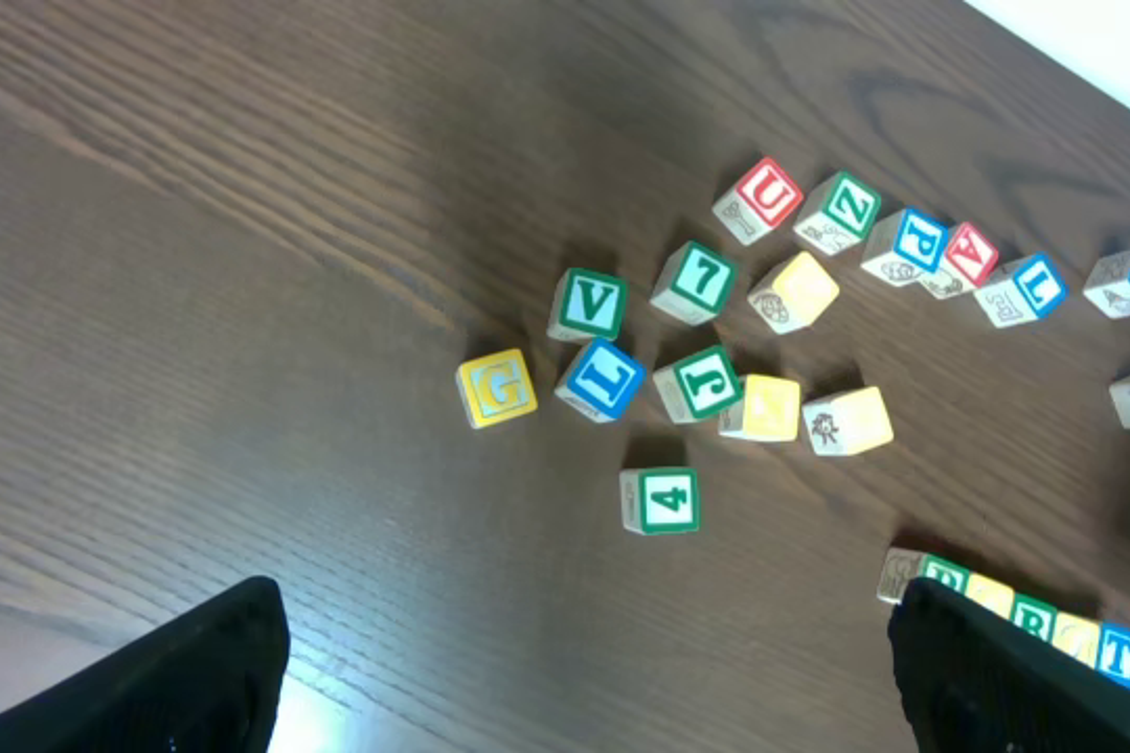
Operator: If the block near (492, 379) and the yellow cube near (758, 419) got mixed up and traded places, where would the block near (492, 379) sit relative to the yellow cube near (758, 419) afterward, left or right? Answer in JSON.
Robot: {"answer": "right"}
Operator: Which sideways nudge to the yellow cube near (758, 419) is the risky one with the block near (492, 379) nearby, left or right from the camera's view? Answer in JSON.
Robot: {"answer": "left"}
